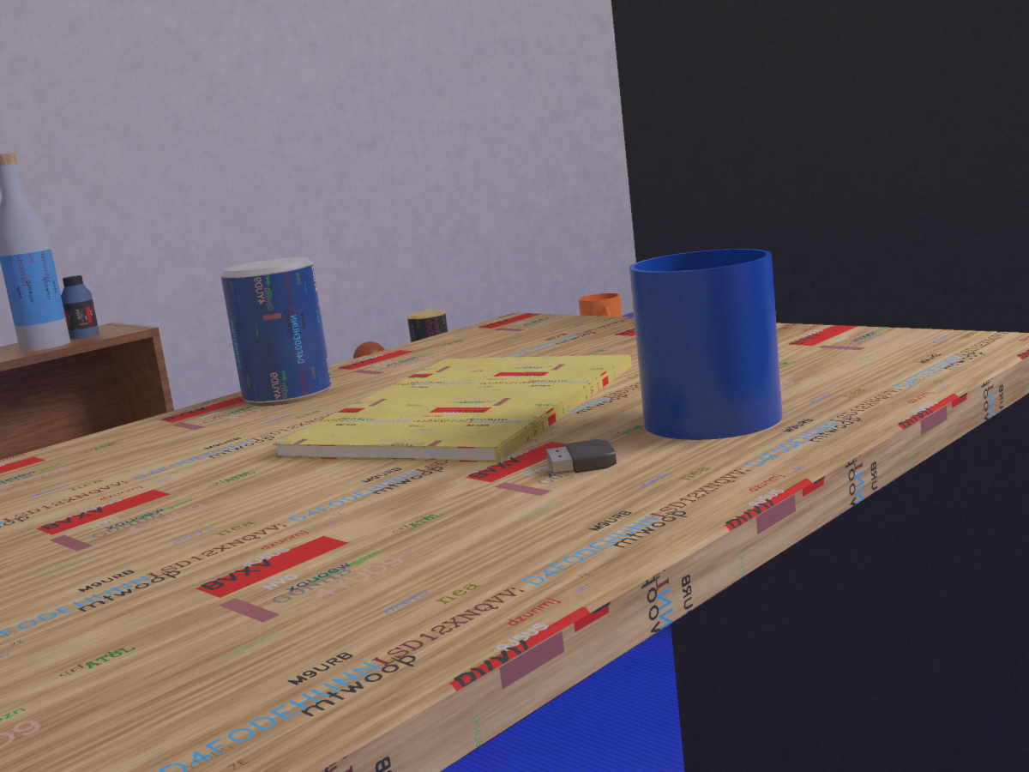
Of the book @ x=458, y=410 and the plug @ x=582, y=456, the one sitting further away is the book.
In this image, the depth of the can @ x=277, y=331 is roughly 90.2 centimetres.
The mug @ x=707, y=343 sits 67.1 centimetres from the camera.
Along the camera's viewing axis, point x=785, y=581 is 134.8 centimetres out.
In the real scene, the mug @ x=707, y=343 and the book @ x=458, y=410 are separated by 19.6 centimetres, point to point.
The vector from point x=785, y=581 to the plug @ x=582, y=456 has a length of 77.6 centimetres.
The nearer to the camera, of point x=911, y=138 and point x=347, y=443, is point x=347, y=443.
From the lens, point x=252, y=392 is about 91.9 centimetres away.
